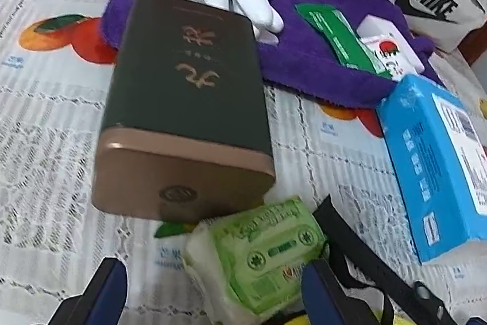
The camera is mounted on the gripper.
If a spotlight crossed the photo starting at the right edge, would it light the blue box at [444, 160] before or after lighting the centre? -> Before
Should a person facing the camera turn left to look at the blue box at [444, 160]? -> Yes
